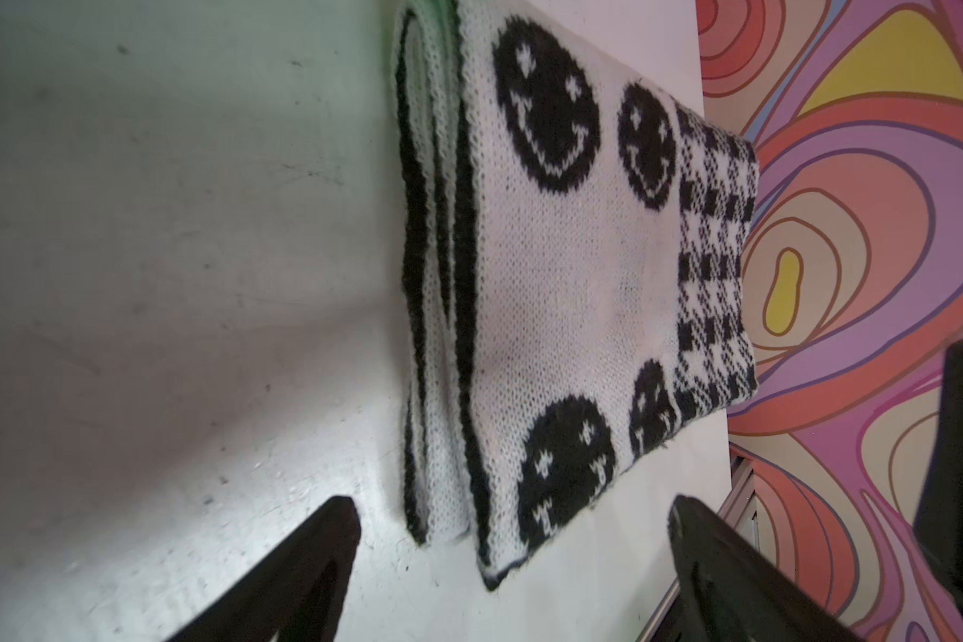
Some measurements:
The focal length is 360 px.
Question: Robot self-check: advance 17 cm in gripper direction; still short of the cloth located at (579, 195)? (yes/no)
Answer: no

Question: In the wrist camera's image, what's the vertical gap between the cloth and the gripper's pointing direction? Round it.
Answer: up 6 cm

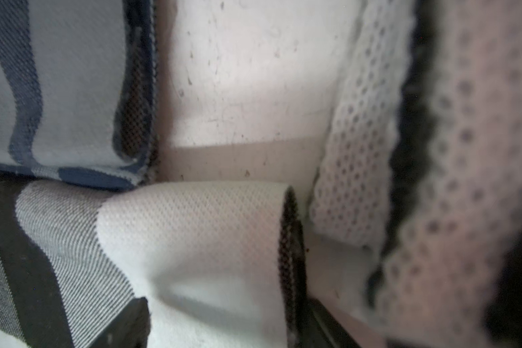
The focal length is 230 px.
Question: Robot self-check: advance 10 cm in gripper direction; still short of the cloth located at (37, 59)? (yes/no)
Answer: no

Question: In the wrist camera's image, what's the vertical gap between the cloth located at (37, 59) and the gripper's pointing direction? Round it.
Answer: up 9 cm

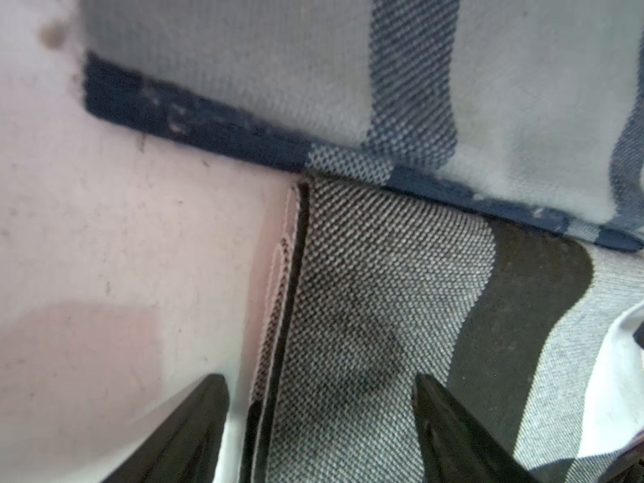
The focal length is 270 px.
Question: Robot self-check: advance 6 cm in gripper direction; still short of the cloth located at (508, 109)? (yes/no)
Answer: no

Question: In the wrist camera's image, what's the vertical gap between the cloth located at (508, 109) and the gripper's pointing direction? Round it.
Answer: up 8 cm

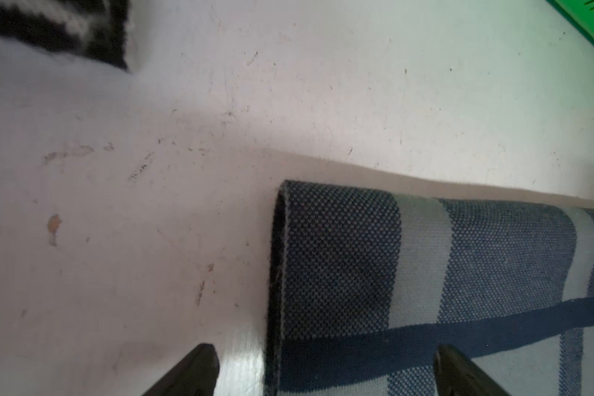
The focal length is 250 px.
Question: Robot self-check: advance 5 cm in gripper direction; still short of the cloth located at (398, 273)? (yes/no)
Answer: no

Question: In the wrist camera's image, what's the vertical gap between the cloth located at (398, 273) and the gripper's pointing direction? Round it.
Answer: up 1 cm

